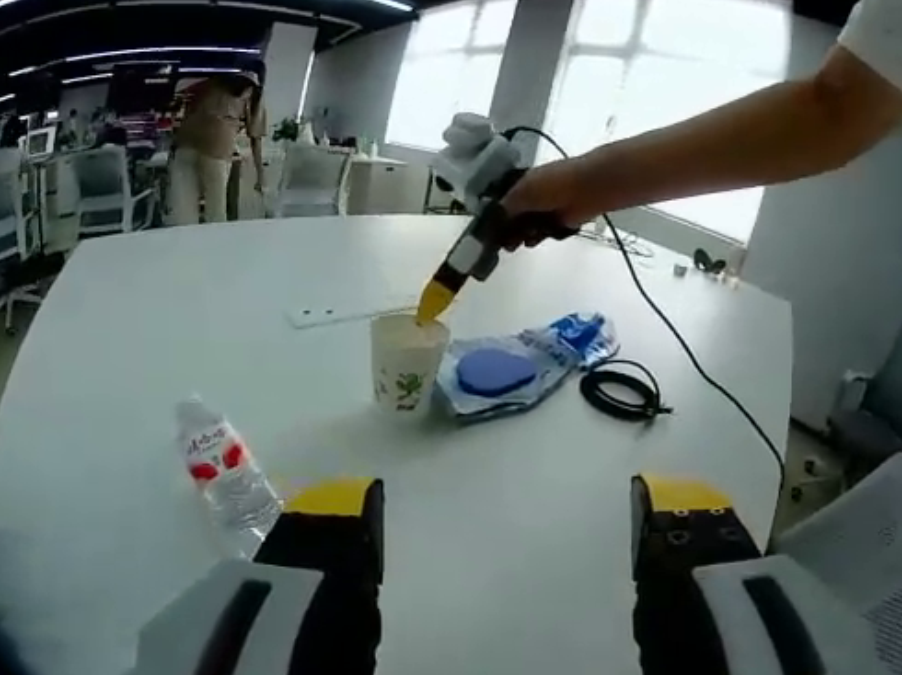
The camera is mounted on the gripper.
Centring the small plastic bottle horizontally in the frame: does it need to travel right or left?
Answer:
Right
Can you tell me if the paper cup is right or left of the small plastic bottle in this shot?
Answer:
Right
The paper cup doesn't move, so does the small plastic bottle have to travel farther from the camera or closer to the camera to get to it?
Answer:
Farther
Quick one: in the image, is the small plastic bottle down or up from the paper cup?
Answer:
Down
